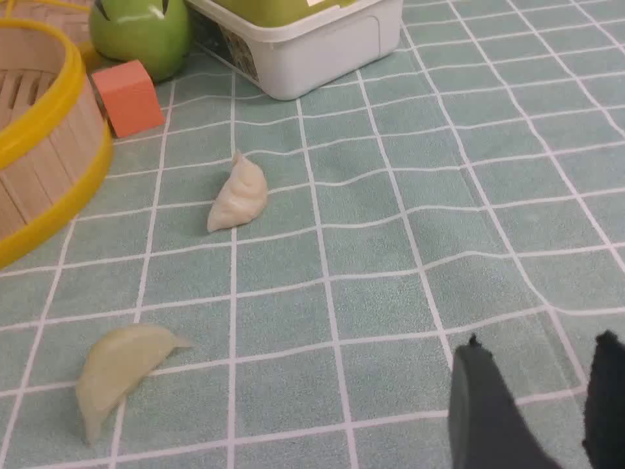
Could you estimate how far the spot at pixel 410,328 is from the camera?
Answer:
26.7 cm
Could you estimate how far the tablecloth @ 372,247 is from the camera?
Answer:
30.8 cm
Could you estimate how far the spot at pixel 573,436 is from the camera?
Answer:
22.2 cm
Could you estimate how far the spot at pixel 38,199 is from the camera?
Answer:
32.9 cm
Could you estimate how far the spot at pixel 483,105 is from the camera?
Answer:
39.7 cm
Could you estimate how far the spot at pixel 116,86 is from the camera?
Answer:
39.2 cm
